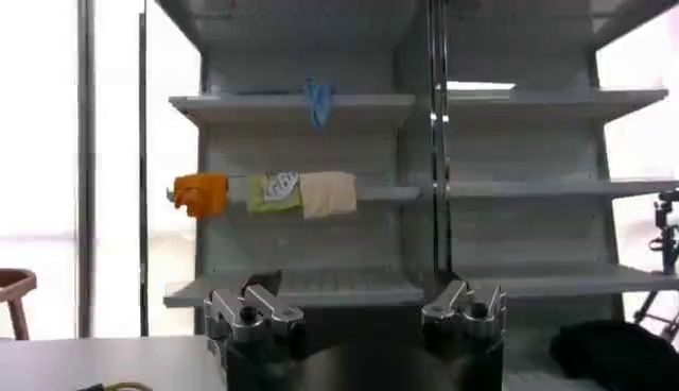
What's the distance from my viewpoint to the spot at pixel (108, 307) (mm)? Approx. 1776 mm.
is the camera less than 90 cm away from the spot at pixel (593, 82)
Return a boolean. False
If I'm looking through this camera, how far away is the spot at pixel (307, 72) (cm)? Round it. Approx. 163 cm.
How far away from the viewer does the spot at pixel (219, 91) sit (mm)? Approx. 1625 mm.
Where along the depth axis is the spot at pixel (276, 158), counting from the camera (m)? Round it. Approx. 1.60 m.
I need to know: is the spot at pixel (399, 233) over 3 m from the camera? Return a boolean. False
